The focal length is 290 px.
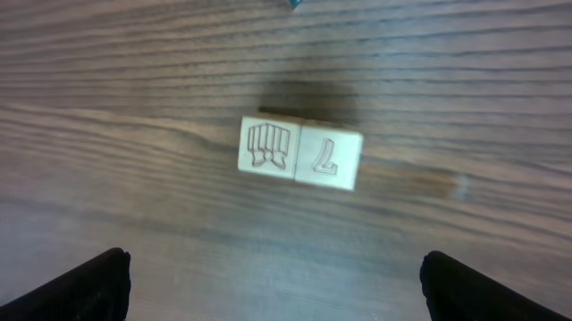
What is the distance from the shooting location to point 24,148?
21.1 cm

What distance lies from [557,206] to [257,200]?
0.559 feet

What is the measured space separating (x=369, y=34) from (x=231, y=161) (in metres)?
0.110

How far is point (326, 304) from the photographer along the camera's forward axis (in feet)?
0.645

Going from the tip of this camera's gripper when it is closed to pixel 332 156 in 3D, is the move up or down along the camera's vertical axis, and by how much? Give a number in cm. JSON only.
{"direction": "up", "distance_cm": 3.6}

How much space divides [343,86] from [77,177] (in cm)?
19.7

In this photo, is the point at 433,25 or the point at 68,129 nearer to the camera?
the point at 433,25

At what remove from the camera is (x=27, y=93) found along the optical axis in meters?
0.201

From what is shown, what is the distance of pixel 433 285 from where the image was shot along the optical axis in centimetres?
8.9

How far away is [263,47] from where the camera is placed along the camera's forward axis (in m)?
0.167

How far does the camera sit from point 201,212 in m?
0.197

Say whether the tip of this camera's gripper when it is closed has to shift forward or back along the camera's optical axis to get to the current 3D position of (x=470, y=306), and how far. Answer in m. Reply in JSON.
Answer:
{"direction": "back", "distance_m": 0.021}

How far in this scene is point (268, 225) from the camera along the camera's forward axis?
19.1 cm

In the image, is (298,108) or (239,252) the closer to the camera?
(298,108)

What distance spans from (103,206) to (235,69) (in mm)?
141

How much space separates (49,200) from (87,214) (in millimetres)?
32

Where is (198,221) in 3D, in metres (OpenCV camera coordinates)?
(-0.058, 0.043, 0.199)

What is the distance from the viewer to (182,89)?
0.181 metres

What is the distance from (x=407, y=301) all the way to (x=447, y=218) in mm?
61

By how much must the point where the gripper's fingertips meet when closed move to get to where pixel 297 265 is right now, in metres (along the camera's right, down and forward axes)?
(0.009, 0.036, 0.099)

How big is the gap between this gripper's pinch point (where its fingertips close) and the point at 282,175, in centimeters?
6.2

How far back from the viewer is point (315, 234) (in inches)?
7.35

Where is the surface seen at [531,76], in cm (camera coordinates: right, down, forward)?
(12.7, -4.3, 14.7)

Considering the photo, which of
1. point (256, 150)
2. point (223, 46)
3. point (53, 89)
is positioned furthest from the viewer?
point (53, 89)

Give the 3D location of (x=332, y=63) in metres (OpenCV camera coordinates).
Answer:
(0.028, -0.054, 0.163)

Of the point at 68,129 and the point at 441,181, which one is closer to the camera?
the point at 441,181

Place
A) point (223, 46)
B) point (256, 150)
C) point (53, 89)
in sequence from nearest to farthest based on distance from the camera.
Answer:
1. point (256, 150)
2. point (223, 46)
3. point (53, 89)
